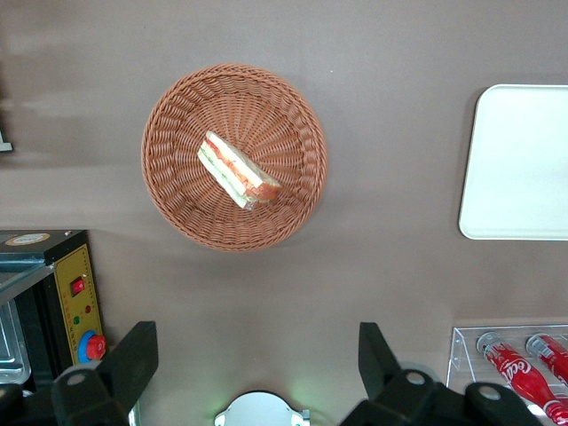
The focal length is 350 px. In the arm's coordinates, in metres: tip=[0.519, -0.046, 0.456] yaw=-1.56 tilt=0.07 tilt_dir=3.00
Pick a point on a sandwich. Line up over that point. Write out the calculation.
Sandwich: pixel (235, 169)
Where the gripper would land: (280, 190)
Gap right in the image ≈ -0.063 m
Gap up in the image ≈ 0.040 m
Image right, in the arm's axes = (cos(yaw), sin(yaw)) = (cos(-1.56), sin(-1.56)) = (0.011, -1.000)
Image up, in the arm's axes = (-sin(yaw), cos(yaw)) = (1.000, 0.011)
Move = gap right * image right + gap up * image up = -0.063 * (0.011, -1.000) + 0.040 * (1.000, 0.011) = (0.039, 0.063) m
Target = tip + move = (0.519, -0.046) + (0.039, 0.063) = (0.558, 0.017) m
Length of the move = sqrt(0.039^2 + 0.063^2) = 0.074 m
Lined up before moving (within 0.02 m)? 0.074 >= 0.02, so no
